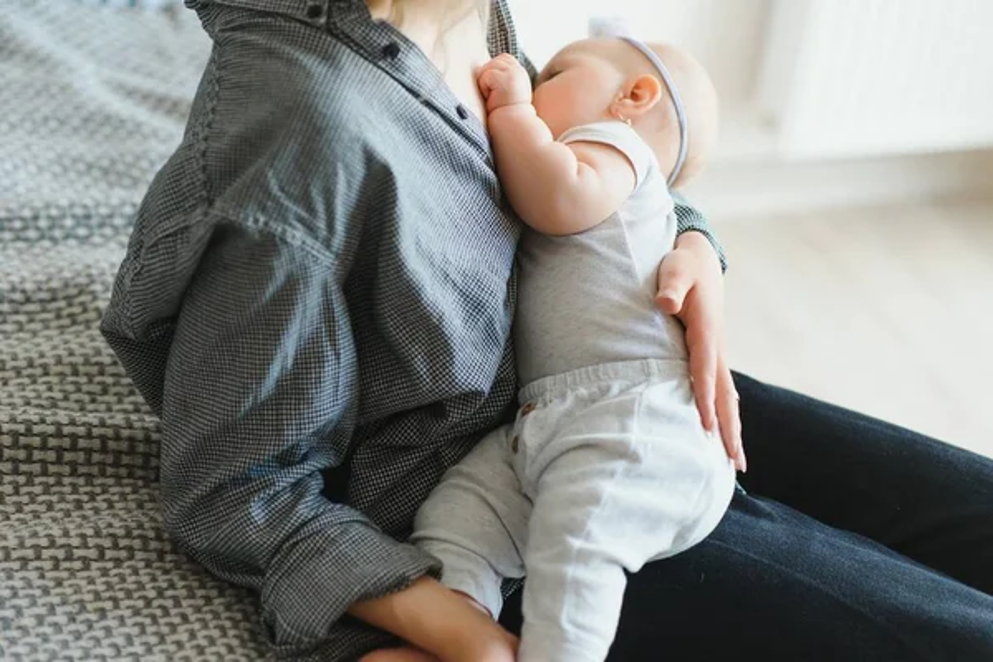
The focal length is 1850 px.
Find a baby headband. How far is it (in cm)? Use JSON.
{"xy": [666, 76], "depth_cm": 148.2}
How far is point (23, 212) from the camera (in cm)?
157.6
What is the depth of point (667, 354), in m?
1.356
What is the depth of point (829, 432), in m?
1.520
